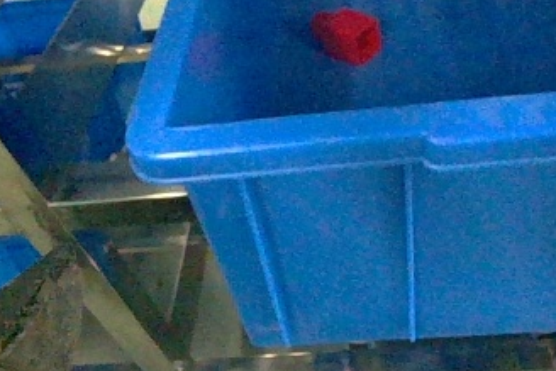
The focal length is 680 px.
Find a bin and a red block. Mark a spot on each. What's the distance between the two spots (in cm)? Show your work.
Bin: pixel (461, 148), depth ≈ 24.1 cm
Red block: pixel (346, 33), depth ≈ 55.9 cm
Difference in the image plane ≈ 8.4 cm
Depth difference = 55.9 − 24.1 = 31.8 cm
Total distance = √(difference in the image plane² + depth difference²) = √(8.4² + 31.8²) = 32.9 cm
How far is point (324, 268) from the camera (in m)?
0.312
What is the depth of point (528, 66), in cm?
55.1
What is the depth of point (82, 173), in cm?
52.1
